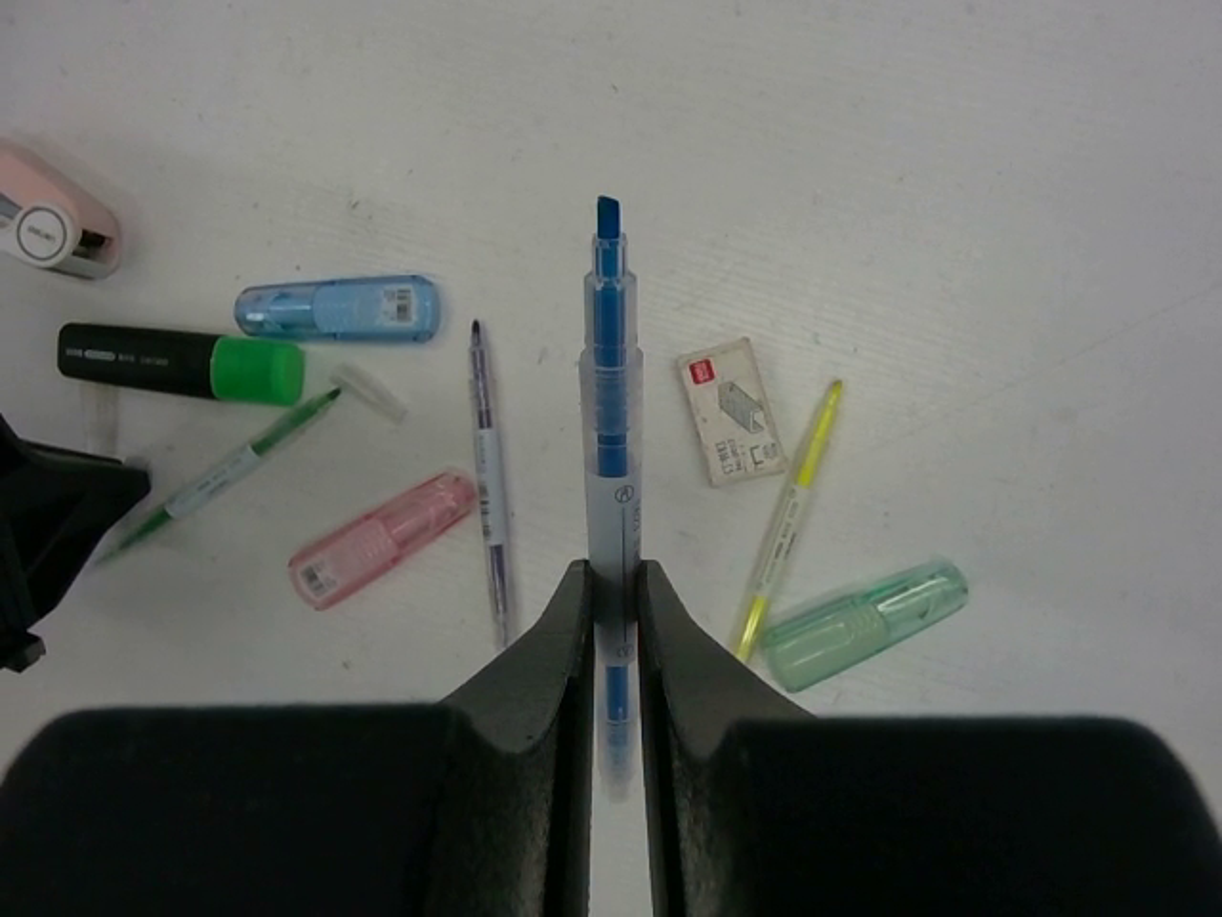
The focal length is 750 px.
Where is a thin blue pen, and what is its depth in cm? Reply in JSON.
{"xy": [608, 383], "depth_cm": 11.7}
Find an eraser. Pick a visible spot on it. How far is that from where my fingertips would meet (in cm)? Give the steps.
Where the fingertips would meet: at (619, 560), depth ≈ 14.9 cm
Eraser: at (732, 409), depth ≈ 29.3 cm
Forward = object depth − fingertip depth = 29.3 − 14.9 = 14.4 cm
Right of the fingertips ≈ 4.3 cm
Down from the fingertips ≈ -4.1 cm
Distance = √(forward² + right² + down²) = √(14.4² + 4.3² + (-4.1)²) = 15.6 cm
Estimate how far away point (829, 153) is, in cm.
29.8
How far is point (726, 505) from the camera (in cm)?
31.2
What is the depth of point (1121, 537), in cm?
30.2
